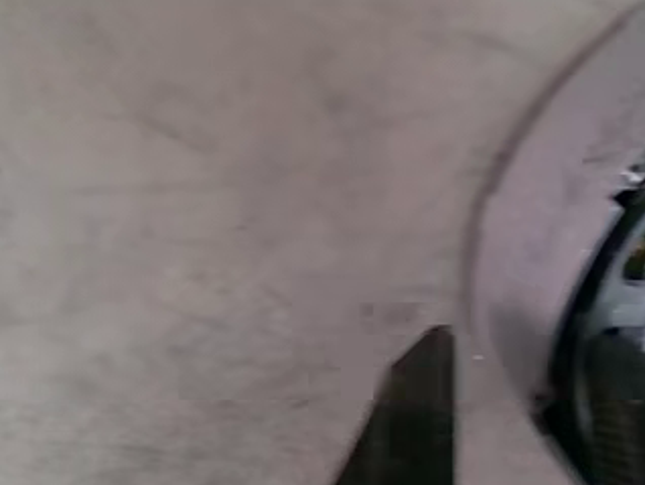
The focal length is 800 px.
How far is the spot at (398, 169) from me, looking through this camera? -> About 115 millimeters.
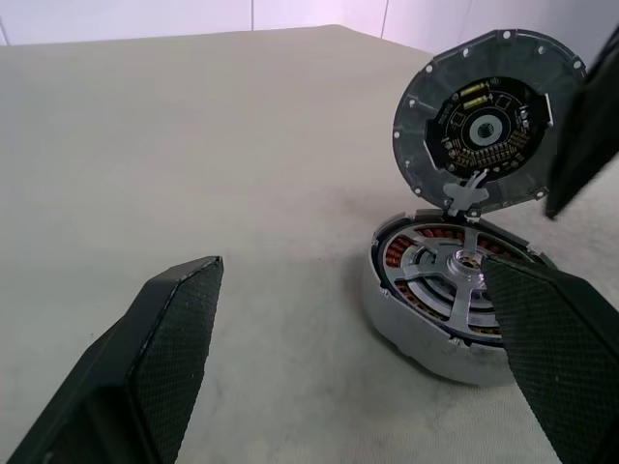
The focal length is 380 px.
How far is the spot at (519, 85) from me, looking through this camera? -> About 162 millimeters.
